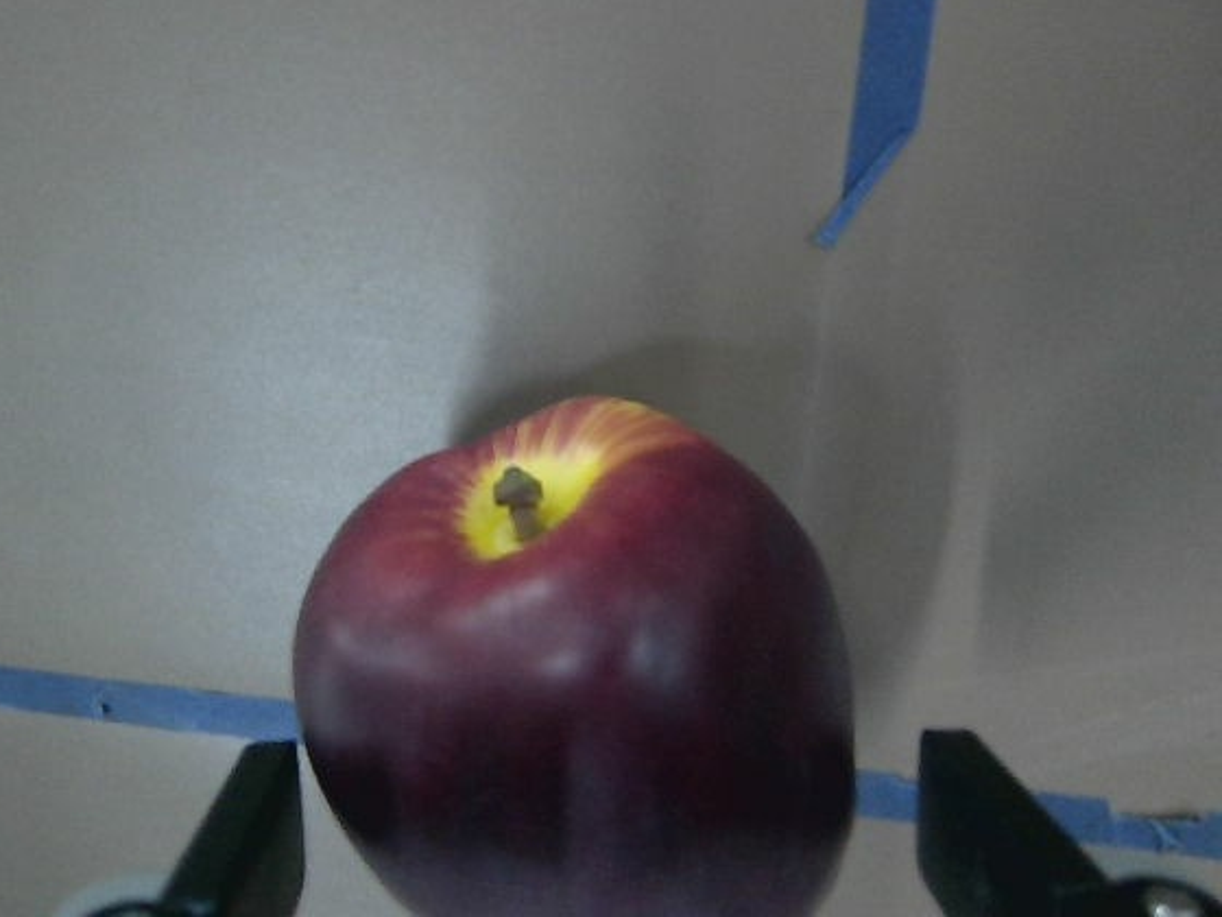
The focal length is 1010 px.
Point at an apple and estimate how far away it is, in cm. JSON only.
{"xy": [570, 664], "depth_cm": 11.7}
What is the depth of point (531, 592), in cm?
12.1
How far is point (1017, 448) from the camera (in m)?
0.163
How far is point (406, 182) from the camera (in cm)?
16.7
